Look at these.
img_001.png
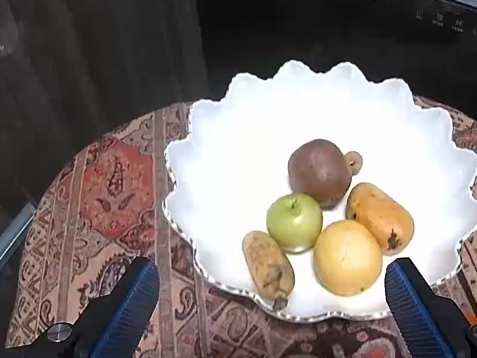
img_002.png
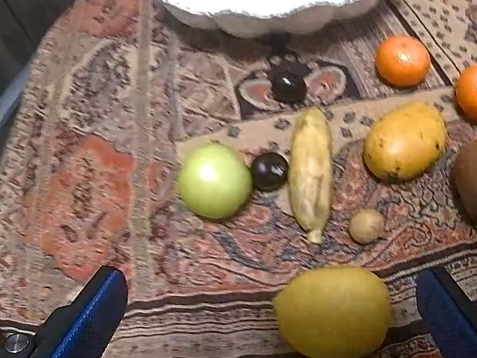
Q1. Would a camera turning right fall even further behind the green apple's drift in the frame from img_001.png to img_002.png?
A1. yes

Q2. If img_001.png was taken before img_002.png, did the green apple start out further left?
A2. no

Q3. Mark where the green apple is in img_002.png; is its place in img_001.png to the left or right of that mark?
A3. right

